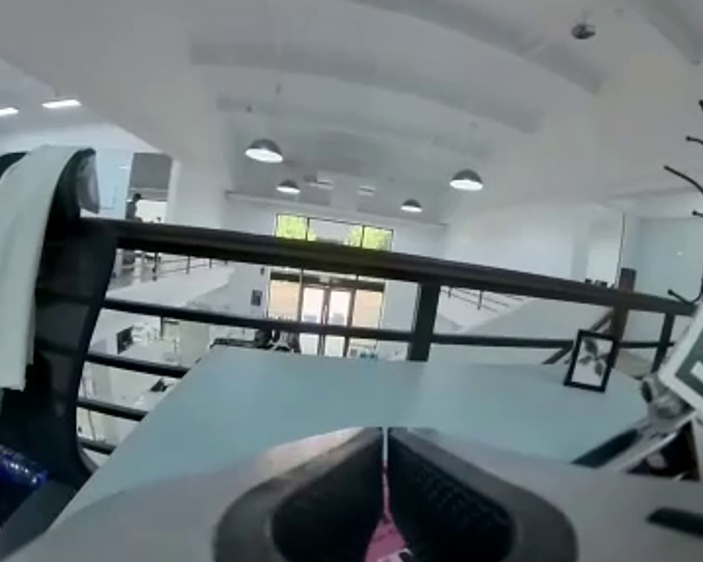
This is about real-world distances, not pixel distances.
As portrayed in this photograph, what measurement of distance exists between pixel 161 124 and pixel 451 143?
501.2cm

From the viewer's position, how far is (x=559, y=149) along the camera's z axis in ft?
11.83

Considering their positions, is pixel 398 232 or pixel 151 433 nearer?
pixel 151 433

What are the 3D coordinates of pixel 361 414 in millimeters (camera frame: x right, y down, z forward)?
(14, 222, 466)

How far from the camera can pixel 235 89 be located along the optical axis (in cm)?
434.5

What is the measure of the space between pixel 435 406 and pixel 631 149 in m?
4.05

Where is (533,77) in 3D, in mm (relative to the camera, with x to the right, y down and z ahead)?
(2385, -2764, 3046)

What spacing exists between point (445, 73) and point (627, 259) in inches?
152.65

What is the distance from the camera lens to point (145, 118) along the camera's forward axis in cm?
343.2

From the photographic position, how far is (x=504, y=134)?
447.3cm

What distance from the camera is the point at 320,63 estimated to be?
12.203 ft

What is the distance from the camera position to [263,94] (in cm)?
448.2

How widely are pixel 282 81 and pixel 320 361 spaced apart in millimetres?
4898

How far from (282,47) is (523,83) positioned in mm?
3381

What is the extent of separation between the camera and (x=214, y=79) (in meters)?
4.10

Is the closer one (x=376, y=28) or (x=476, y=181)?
(x=376, y=28)

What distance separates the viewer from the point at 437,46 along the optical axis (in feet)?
9.91

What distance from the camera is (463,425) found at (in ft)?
1.47

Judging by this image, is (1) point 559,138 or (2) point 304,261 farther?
(1) point 559,138

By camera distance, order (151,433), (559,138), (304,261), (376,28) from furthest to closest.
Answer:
(559,138), (376,28), (304,261), (151,433)

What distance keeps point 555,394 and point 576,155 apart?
14.176ft

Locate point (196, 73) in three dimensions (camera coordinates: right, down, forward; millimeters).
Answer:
(-2519, -3272, 3893)

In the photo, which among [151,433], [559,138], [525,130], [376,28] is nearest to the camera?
[151,433]
